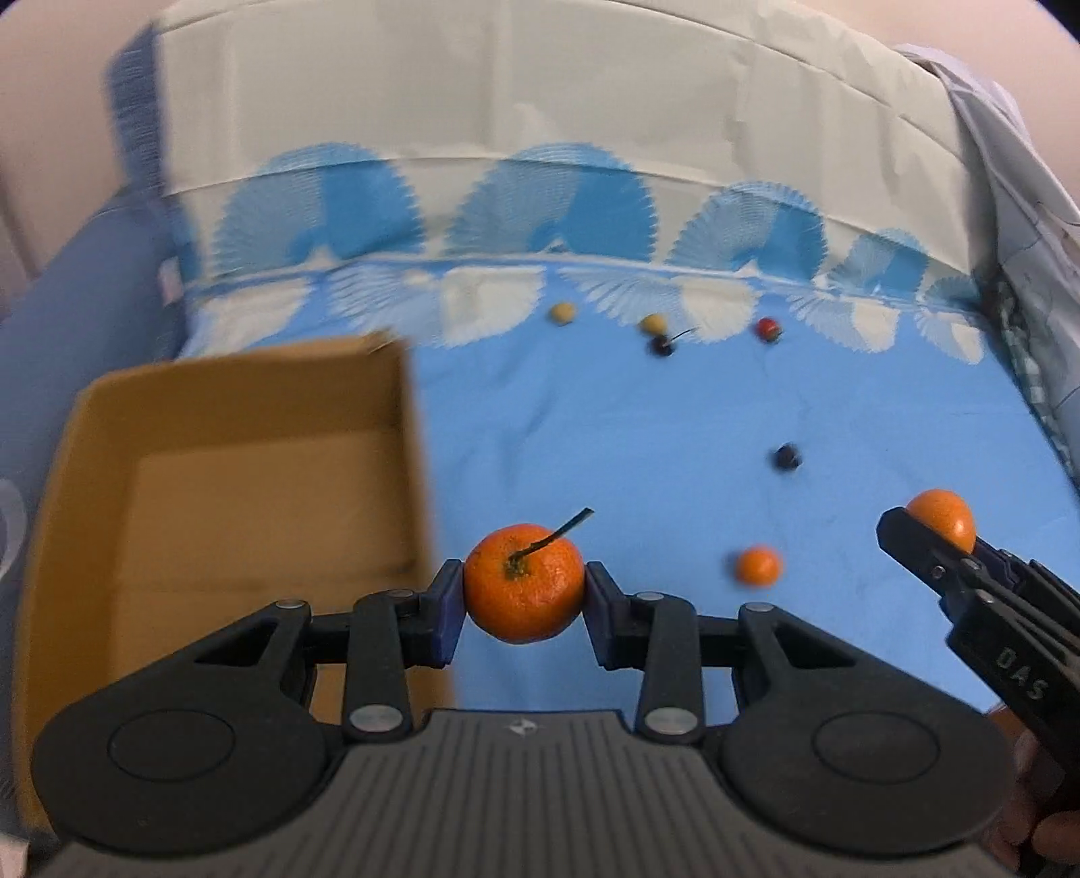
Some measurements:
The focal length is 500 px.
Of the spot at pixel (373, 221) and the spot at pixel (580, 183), the spot at pixel (580, 183) is higher.
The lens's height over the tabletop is 376 millimetres.
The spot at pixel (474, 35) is 289 millimetres above the tabletop.
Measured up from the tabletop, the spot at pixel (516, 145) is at 157 millimetres.
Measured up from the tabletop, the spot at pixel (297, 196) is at 120 millimetres.
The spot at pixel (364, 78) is 247 millimetres above the tabletop.
